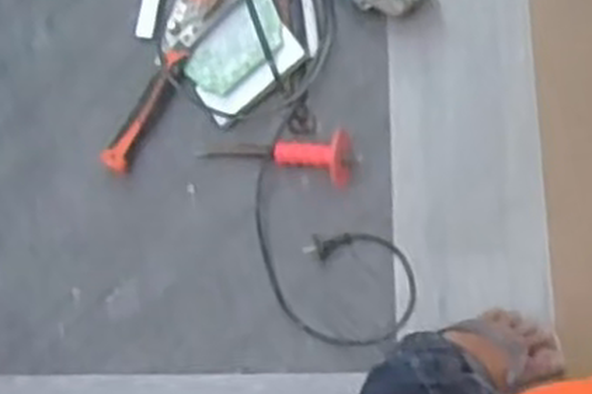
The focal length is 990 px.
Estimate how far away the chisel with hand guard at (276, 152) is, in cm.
133.1
